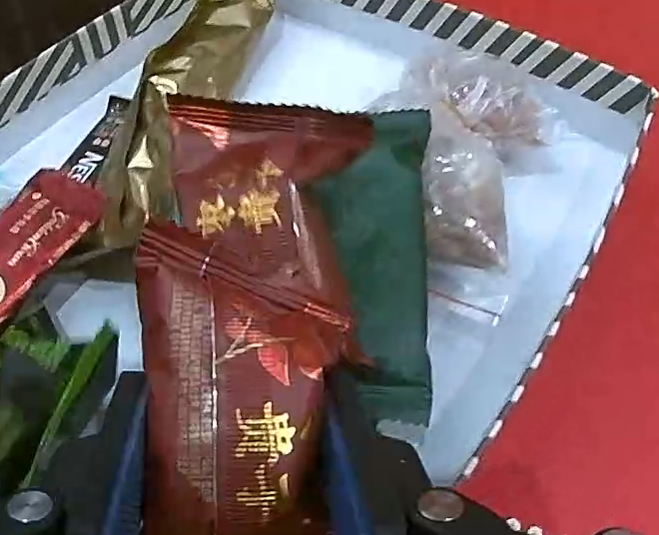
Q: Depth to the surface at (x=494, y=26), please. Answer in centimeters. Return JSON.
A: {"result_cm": 23.7}
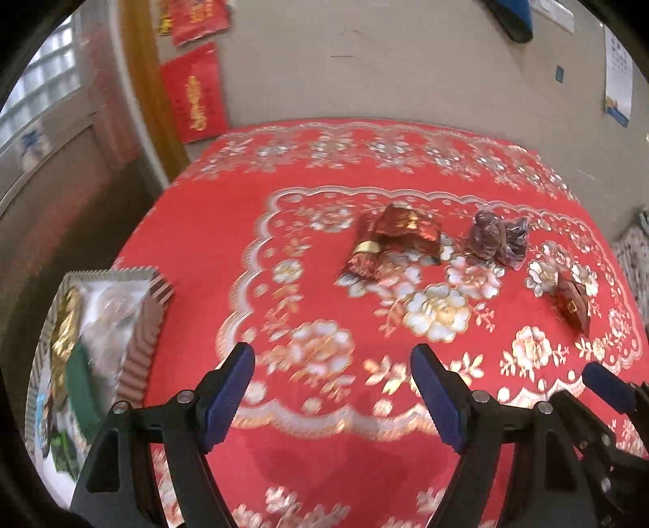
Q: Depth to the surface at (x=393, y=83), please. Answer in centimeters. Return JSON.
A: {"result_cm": 41.1}
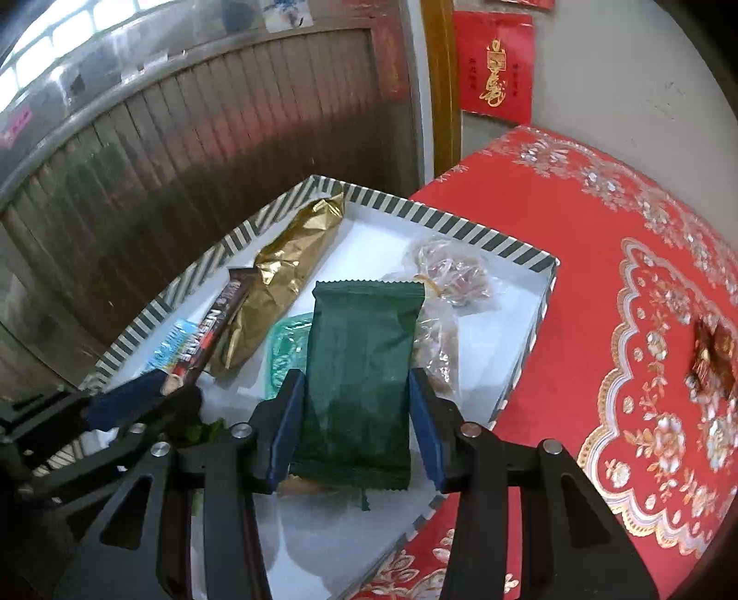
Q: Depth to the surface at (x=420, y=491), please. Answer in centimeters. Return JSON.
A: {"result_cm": 11.5}
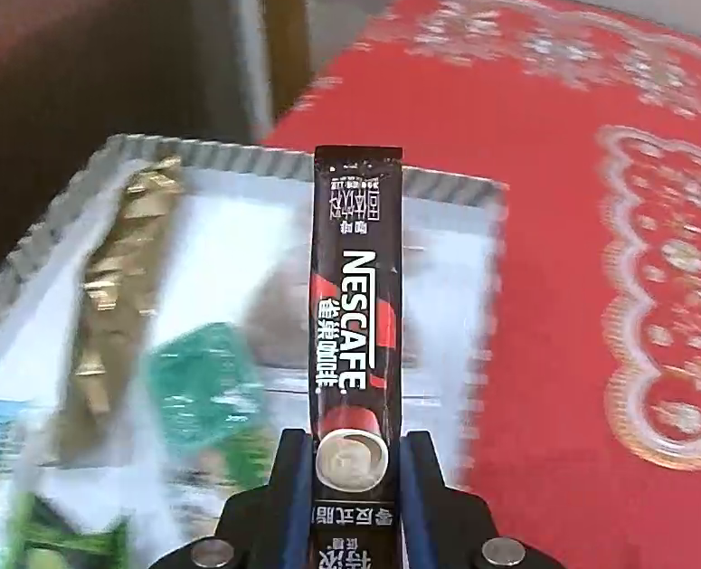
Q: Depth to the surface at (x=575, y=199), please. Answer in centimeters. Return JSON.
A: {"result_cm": 31.9}
